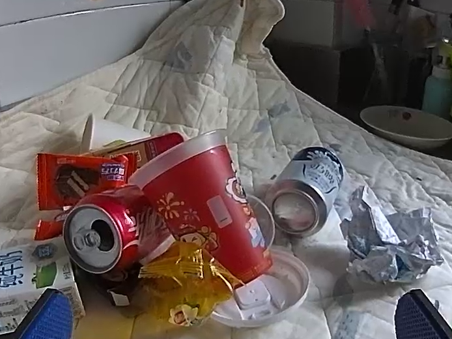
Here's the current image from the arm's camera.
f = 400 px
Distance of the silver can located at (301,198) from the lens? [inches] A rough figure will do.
15 in.

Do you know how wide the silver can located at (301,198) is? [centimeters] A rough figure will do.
It's about 6 cm across.

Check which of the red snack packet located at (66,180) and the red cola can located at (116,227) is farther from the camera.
Looks like the red snack packet.

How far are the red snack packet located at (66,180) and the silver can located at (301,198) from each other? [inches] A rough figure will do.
Roughly 10 in in a straight line.

